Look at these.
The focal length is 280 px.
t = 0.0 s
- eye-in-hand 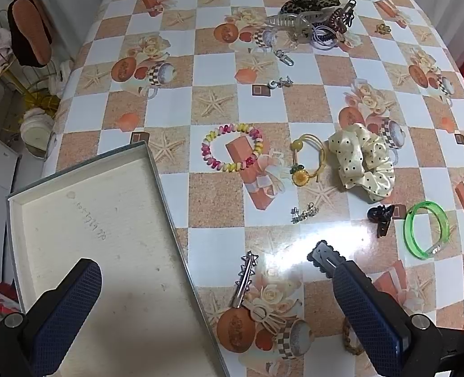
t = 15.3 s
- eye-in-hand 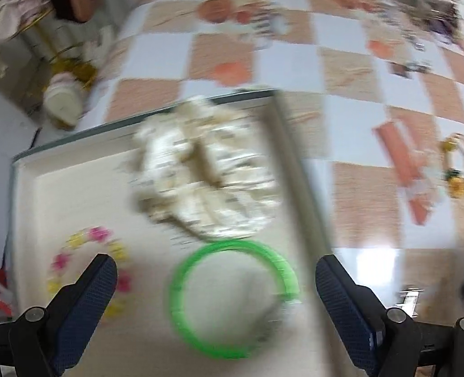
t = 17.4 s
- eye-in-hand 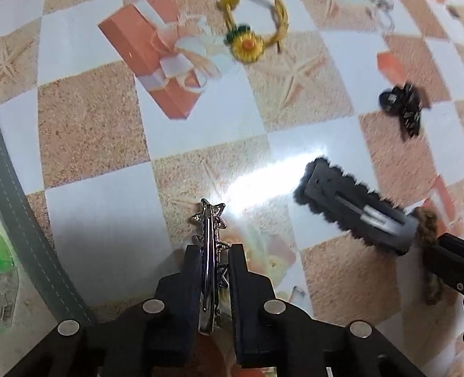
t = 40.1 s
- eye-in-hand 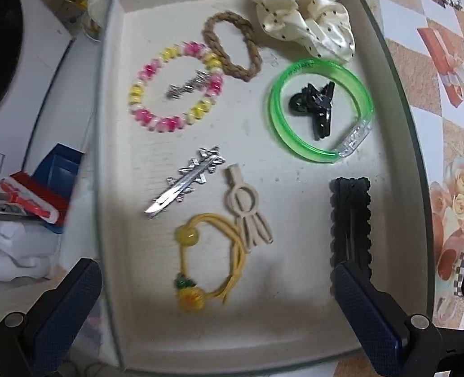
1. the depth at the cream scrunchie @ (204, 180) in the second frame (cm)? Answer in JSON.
{"answer_cm": 16.7}
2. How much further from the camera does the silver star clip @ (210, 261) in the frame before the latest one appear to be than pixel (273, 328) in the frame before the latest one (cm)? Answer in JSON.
{"answer_cm": 4.7}
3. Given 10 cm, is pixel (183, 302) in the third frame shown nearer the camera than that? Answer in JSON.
{"answer": true}
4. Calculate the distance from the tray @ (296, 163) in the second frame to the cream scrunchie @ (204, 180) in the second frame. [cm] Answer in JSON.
{"answer_cm": 6.2}
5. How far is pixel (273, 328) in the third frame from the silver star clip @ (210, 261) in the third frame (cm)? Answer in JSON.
{"answer_cm": 5.2}
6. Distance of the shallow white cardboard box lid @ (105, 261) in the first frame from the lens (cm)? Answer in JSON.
{"answer_cm": 28.9}
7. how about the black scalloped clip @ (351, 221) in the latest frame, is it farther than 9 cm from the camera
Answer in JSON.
{"answer": true}
